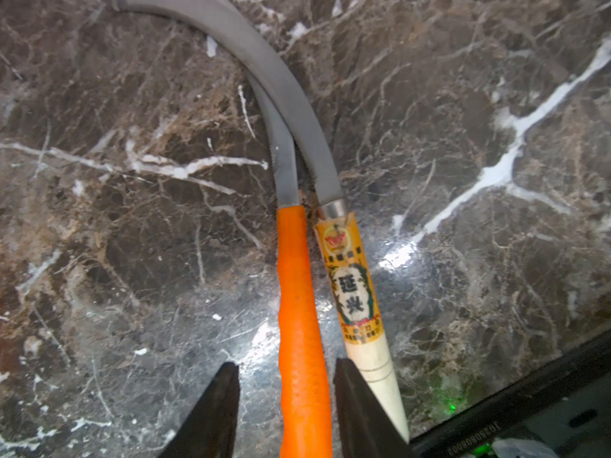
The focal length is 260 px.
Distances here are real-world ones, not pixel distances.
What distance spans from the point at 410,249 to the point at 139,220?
163 mm

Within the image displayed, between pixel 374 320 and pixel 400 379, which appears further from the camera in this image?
pixel 400 379

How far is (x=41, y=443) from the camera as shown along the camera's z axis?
0.171 metres

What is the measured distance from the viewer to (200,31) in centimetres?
13.7

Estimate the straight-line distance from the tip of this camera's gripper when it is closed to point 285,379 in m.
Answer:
0.061

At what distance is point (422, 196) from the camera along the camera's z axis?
0.150 metres

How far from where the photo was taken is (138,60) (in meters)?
0.138

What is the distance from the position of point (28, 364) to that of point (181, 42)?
0.221m

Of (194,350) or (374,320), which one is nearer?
(374,320)

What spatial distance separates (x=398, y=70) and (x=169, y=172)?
13.9 centimetres

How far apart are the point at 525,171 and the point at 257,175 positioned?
0.147 m

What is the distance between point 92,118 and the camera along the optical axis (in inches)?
5.60

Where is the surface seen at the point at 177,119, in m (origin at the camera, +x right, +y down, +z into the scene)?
(-0.074, -0.059, 0.143)

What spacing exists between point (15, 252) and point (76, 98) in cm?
10.1

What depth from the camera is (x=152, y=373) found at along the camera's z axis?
16.4 centimetres

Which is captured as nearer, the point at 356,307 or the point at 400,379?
the point at 356,307

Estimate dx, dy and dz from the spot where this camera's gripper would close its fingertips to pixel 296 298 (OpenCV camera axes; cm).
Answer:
(0.1, -1.4, 4.8)

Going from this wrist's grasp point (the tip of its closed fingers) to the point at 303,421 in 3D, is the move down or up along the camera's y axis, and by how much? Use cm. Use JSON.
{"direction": "down", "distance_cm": 5.0}

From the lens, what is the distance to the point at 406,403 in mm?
168

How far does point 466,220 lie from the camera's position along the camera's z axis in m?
0.152

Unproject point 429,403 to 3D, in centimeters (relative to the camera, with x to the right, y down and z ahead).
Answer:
(7.7, 10.3, 16.7)

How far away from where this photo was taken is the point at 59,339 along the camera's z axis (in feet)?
0.526

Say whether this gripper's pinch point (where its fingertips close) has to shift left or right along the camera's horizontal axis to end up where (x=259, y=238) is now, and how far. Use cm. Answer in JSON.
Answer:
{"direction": "left", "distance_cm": 2.2}

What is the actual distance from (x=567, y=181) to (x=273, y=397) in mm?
207

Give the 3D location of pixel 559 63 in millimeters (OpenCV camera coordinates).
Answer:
(130, -80, 141)
